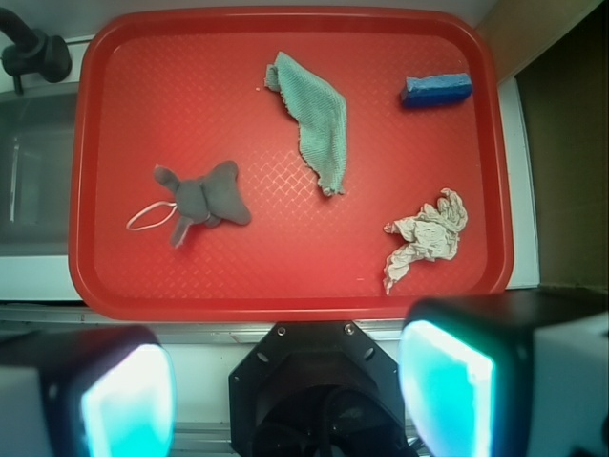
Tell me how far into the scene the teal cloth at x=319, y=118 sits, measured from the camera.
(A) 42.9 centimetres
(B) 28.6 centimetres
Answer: B
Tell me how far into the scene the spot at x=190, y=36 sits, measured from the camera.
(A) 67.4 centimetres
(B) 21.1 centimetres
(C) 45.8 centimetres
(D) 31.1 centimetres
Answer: D
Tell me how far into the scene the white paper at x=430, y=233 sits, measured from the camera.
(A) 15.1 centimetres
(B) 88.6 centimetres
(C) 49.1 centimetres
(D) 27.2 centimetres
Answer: D
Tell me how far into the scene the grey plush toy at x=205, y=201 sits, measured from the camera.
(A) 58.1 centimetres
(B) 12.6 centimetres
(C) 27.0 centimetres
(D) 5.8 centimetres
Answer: C
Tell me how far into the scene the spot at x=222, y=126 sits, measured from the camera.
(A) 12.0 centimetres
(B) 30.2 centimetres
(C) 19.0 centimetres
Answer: B
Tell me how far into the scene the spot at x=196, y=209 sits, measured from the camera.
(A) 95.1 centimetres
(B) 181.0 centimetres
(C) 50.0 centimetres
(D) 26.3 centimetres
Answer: D
